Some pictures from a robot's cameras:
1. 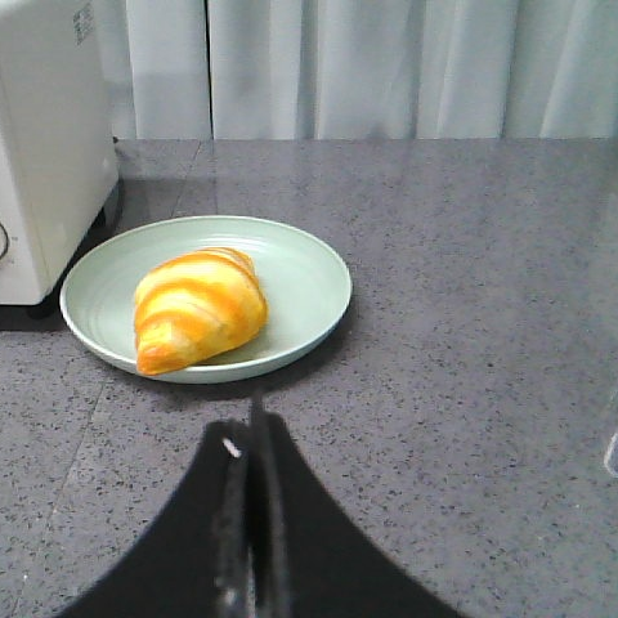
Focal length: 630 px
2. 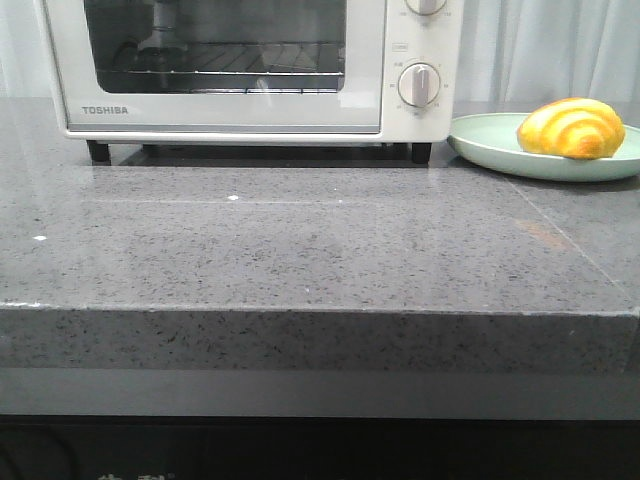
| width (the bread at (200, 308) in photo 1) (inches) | 3 |
